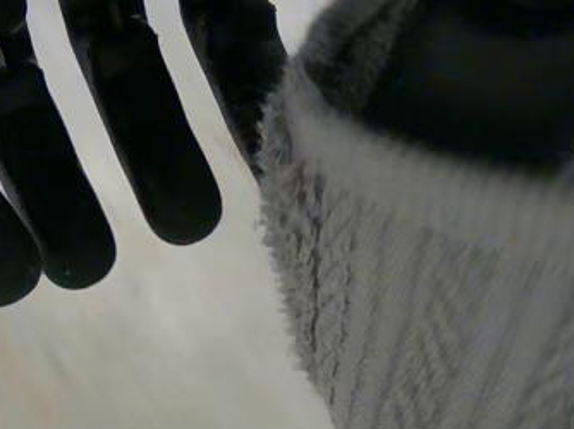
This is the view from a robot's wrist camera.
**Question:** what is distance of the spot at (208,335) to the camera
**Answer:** ~47.6cm

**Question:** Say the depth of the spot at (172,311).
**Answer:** ~48.0cm

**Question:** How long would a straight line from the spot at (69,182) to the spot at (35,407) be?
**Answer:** ~36.0cm

